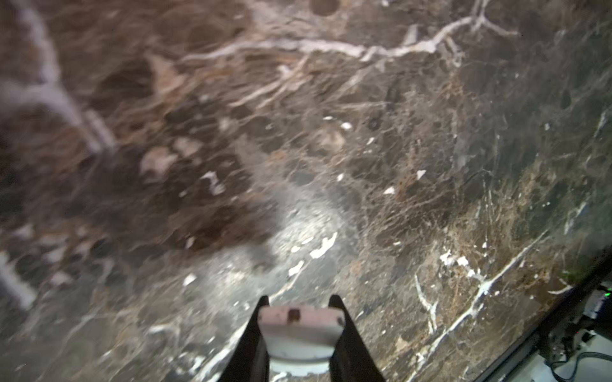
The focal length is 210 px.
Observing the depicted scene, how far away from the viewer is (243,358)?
61mm

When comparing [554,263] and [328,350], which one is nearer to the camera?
[328,350]

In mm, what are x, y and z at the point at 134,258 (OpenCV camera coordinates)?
(-80, 34, 104)

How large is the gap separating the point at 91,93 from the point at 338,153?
0.117 meters

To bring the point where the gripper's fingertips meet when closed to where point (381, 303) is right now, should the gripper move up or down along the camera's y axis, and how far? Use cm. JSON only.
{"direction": "down", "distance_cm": 3.7}

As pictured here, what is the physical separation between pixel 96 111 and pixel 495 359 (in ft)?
1.351

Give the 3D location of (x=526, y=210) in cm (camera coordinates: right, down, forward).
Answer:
(22.3, 2.4, 21.0)

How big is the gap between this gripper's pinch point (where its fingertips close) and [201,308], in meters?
0.061

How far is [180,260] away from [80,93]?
0.262ft

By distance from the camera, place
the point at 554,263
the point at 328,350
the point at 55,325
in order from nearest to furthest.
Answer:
the point at 328,350
the point at 55,325
the point at 554,263

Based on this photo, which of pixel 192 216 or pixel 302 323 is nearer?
pixel 302 323

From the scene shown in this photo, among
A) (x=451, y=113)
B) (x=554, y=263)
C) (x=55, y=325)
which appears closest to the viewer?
(x=55, y=325)

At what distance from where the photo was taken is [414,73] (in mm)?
137

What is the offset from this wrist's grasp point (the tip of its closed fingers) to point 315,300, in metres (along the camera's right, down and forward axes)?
(0.012, 0.023, 0.051)

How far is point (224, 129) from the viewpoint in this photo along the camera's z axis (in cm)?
10.6

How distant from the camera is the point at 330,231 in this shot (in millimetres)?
139

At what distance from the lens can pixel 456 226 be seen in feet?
0.590

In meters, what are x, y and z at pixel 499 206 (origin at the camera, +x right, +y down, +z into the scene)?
(0.182, 0.019, 0.194)

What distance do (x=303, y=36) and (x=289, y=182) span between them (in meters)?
0.072

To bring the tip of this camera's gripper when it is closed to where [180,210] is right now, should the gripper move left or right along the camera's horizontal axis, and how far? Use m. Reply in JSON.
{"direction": "left", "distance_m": 0.058}

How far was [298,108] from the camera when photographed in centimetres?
11.6

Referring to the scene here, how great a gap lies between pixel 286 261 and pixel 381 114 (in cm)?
10.4

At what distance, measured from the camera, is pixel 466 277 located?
0.199 m

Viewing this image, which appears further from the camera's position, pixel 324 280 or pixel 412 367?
pixel 412 367

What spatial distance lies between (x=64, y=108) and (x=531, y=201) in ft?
1.145

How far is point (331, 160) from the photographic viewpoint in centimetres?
12.9

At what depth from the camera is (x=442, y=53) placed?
0.463 feet
